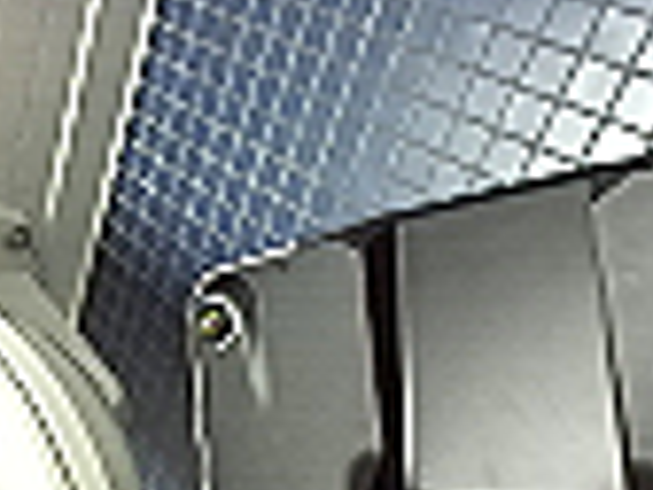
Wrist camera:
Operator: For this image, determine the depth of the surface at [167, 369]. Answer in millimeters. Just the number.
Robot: 1148
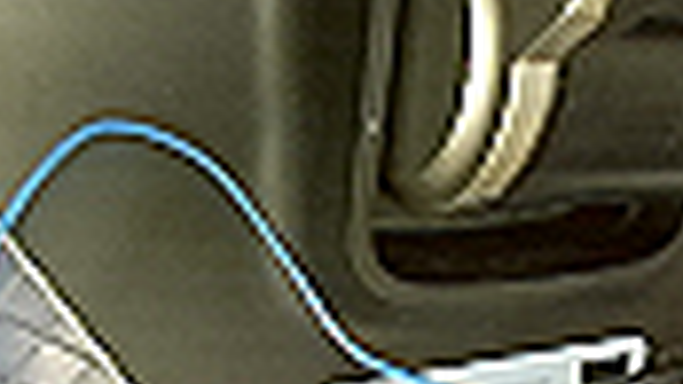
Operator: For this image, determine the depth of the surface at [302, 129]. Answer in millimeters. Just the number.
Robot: 289
